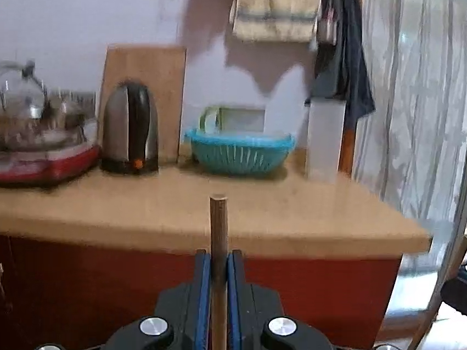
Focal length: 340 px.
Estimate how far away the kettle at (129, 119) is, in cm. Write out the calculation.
Real size ≈ 22.7 cm
Endpoints: (129, 80), (129, 173)
Apparent size = 173 - 80 = 93 px
Depth = focal length · real size / apparent size = 340 · 22.7 / 93 = 83.0 cm
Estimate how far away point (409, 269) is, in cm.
138.8
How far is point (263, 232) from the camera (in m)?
0.525
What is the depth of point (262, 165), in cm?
82.9
